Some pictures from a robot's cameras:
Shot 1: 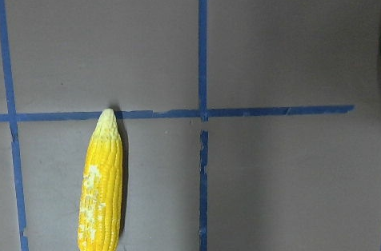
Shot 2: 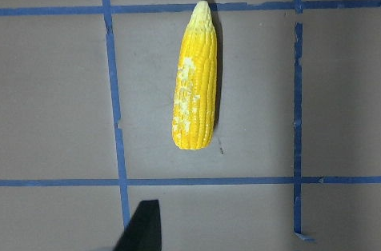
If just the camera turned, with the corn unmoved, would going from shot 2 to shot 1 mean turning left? No.
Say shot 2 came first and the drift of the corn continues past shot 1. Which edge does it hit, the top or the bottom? The bottom.
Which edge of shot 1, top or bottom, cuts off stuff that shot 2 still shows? Bottom.
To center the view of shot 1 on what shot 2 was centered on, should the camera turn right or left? Left.
